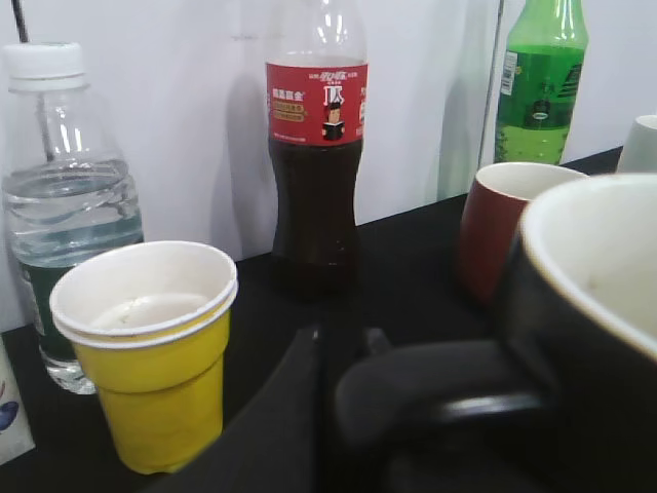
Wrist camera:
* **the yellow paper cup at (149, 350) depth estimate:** 19cm
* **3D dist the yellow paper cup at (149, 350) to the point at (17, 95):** 13cm
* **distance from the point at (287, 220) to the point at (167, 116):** 10cm
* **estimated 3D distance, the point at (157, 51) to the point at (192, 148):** 7cm
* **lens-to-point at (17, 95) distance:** 22cm
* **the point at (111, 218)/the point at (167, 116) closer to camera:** the point at (111, 218)
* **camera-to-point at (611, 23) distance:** 59cm
